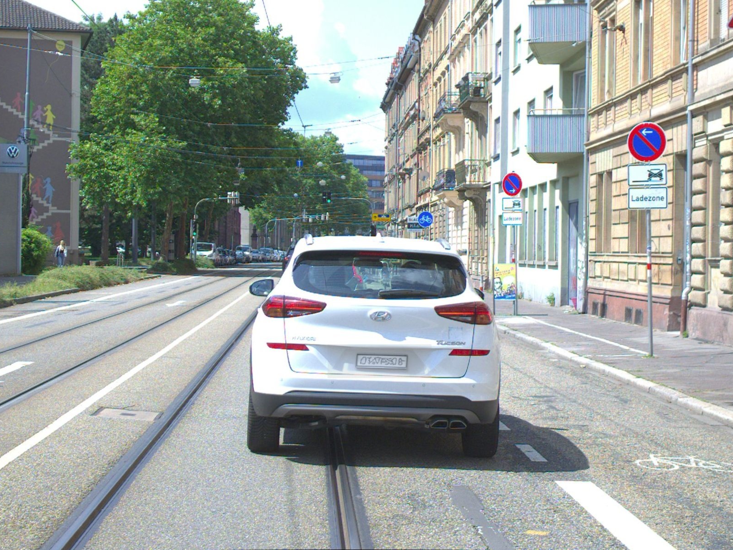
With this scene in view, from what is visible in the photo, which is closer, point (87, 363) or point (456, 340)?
point (456, 340)

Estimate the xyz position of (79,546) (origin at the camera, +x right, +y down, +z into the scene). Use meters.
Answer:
(-1.48, 1.39, 8.06)

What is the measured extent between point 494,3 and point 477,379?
53954 mm

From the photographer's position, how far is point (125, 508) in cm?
943

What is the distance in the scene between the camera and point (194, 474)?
431 inches

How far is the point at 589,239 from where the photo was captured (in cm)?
4158

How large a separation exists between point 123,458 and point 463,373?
2729mm

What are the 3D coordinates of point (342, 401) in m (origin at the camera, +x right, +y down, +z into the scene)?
(-0.16, 0.85, 10.56)

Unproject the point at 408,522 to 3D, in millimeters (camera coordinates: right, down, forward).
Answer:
(243, 1402, 8975)

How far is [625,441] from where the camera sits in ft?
44.2

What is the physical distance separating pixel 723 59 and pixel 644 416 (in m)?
13.1

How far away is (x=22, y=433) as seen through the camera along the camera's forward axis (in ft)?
41.3

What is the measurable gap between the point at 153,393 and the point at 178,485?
6.08 metres

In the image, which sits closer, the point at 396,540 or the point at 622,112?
the point at 396,540

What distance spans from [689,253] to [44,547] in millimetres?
23265

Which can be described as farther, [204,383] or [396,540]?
[204,383]

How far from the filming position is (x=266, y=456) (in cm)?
1112

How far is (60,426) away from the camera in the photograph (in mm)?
13256

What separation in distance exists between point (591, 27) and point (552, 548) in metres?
31.7

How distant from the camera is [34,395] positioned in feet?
52.1

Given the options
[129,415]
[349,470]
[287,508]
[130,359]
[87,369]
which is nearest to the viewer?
[287,508]

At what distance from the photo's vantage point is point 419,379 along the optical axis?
10.5m

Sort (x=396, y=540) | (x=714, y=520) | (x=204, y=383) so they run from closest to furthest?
(x=396, y=540) → (x=714, y=520) → (x=204, y=383)
